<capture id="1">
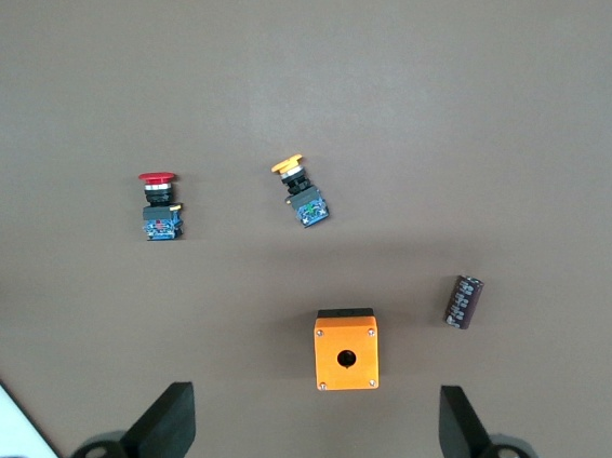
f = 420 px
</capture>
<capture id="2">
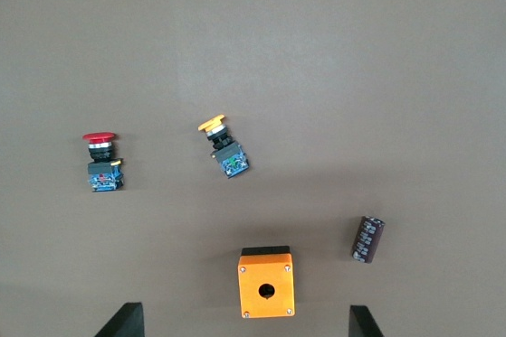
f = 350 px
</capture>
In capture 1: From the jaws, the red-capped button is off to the left as seen in the photo.
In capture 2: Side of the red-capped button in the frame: left.
